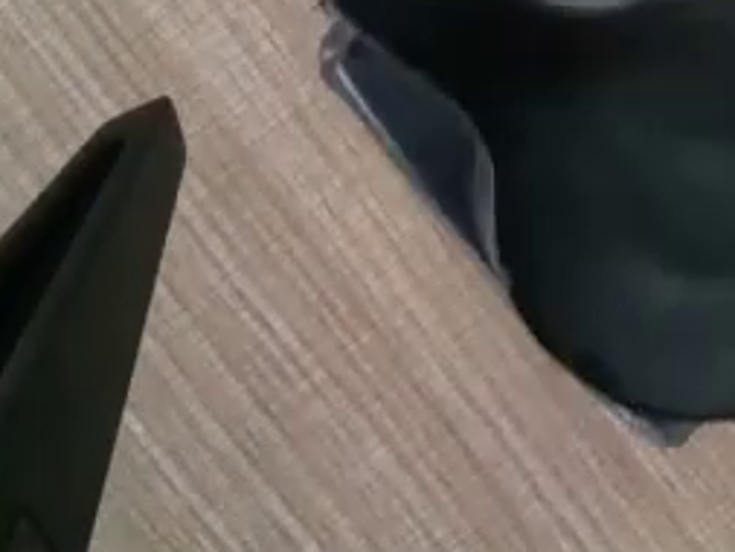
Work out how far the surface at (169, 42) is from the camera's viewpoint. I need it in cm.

19 cm

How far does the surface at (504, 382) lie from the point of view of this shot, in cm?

20 cm

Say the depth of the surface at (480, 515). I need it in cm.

21 cm

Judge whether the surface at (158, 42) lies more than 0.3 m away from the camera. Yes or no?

no

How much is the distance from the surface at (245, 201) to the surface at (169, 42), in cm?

4 cm

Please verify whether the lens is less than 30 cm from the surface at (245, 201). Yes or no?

yes

